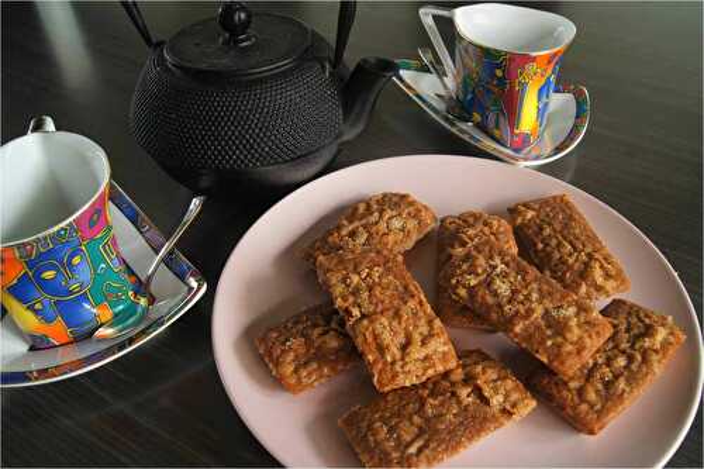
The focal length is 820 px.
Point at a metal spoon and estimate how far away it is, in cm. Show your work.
Location: (147, 283)
Edge pixels: (110, 338), (203, 196)
Size in the image = √((203 − 110)² + (338 − 196)²) = 170 px
Actual size ≈ 10.4 cm
Depth = focal length × actual size / size in the image = 820 × 10.4 / 170 = 50.2 cm
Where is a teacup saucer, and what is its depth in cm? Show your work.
Location: (535, 155)
Edge pixels: (394, 80), (583, 135)
Size in the image = √((583 − 394)² + (135 − 80)²) = 197 px
Actual size ≈ 15.9 cm
Depth = focal length × actual size / size in the image = 820 × 15.9 / 197 = 66.2 cm
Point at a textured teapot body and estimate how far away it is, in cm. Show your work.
Location: (235, 114)
Edge pixels: (131, 117), (340, 111)
Size in the image = √((340 − 131)² + (117 − 111)²) = 209 px
Actual size ≈ 13.6 cm
Depth = focal length × actual size / size in the image = 820 × 13.6 / 209 = 53.4 cm
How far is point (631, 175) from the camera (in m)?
0.628
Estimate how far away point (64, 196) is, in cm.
50.1
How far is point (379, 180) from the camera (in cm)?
58.4
